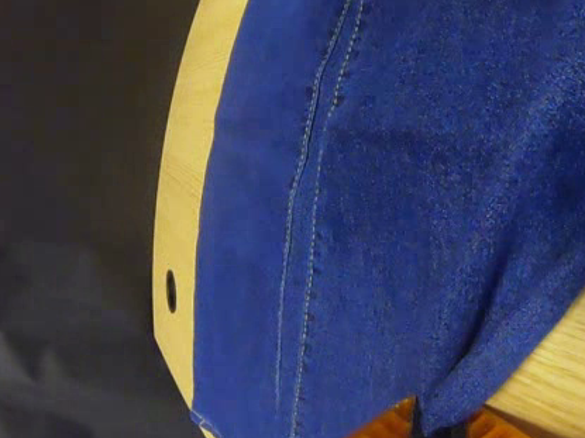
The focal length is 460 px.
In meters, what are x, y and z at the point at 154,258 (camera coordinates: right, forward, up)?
(-0.204, 0.635, -0.062)

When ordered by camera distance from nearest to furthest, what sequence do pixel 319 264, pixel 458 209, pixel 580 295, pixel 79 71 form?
pixel 580 295
pixel 458 209
pixel 319 264
pixel 79 71

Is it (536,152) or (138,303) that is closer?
(536,152)

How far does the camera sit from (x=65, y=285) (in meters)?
0.570

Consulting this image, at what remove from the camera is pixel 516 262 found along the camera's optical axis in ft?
0.371

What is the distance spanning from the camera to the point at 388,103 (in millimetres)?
165

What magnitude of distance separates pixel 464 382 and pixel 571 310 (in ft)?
0.142

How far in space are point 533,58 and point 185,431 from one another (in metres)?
0.708

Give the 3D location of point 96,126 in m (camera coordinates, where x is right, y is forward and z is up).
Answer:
(-0.267, 0.548, 0.132)

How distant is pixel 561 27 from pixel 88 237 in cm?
60.4

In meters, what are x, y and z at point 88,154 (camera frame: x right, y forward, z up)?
(-0.278, 0.552, 0.092)

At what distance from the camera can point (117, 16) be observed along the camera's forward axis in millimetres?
511

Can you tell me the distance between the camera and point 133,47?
21.21 inches

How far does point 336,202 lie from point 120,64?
0.485 metres

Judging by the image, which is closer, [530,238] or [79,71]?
[530,238]

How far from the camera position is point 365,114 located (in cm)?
17.5

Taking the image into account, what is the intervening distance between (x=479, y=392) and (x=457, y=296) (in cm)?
3.5

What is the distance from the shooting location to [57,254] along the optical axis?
1.830ft

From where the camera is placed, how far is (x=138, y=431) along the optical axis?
0.586 m

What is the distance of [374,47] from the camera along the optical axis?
0.174m

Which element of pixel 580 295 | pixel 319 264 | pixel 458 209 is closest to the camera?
pixel 580 295

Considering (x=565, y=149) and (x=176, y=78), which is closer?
(x=565, y=149)
